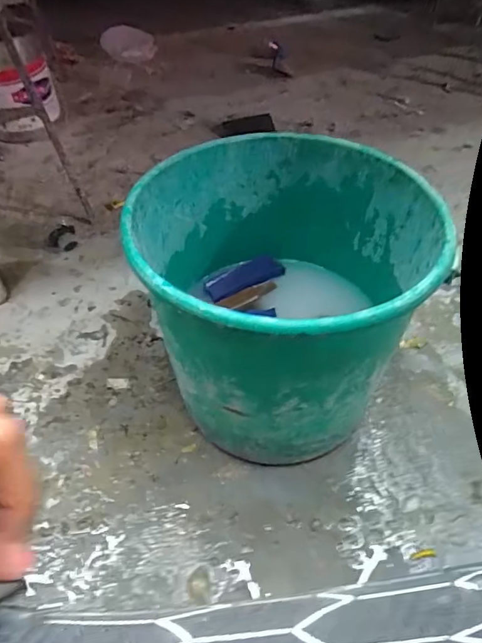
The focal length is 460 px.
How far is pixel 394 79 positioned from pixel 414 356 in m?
1.03

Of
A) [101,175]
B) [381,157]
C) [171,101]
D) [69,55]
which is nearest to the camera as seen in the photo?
[381,157]

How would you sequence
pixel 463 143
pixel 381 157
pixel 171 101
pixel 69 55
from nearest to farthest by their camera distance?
pixel 381 157
pixel 463 143
pixel 171 101
pixel 69 55

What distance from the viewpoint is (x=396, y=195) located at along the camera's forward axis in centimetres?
46.7

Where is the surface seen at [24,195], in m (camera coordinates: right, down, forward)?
(-0.416, -0.241, 0.894)

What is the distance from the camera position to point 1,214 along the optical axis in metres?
0.84

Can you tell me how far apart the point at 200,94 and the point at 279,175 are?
798 millimetres

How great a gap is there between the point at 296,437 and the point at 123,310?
34.6 centimetres

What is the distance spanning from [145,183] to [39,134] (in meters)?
0.74

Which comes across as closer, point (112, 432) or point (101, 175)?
point (112, 432)

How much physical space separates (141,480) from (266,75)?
118.3cm

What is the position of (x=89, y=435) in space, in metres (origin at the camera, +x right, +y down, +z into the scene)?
(-0.176, 0.133, 0.540)

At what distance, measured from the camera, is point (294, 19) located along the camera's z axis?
1660 millimetres

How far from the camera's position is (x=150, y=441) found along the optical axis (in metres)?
0.54

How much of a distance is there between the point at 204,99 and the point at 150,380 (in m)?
0.88

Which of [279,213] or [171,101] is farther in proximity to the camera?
[171,101]

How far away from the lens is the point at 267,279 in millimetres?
570

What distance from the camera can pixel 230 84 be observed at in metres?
1.25

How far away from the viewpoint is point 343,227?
53.4cm

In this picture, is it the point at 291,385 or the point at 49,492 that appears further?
the point at 49,492

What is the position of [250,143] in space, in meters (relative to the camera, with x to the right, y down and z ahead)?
(0.010, -0.189, 0.495)

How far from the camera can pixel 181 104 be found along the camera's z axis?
46.53 inches

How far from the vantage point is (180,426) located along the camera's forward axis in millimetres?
551
